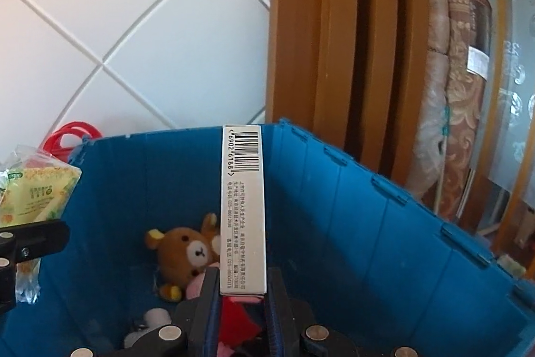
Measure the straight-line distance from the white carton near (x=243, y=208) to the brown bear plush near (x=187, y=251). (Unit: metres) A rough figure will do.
0.41 m

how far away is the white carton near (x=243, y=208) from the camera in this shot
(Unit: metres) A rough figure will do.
0.11 m

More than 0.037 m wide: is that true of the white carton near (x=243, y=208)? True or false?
false

